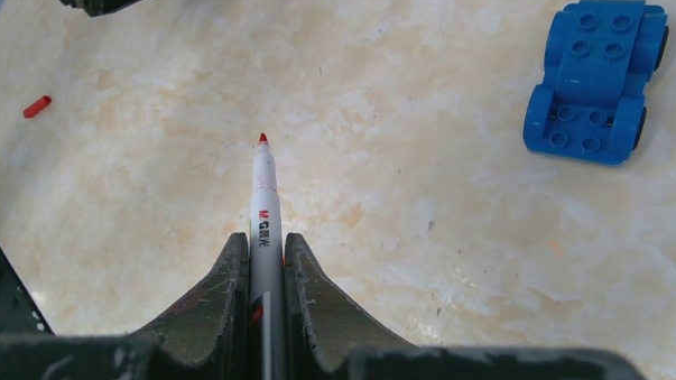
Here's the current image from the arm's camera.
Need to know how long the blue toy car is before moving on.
90 mm
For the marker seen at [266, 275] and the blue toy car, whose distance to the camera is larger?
The blue toy car
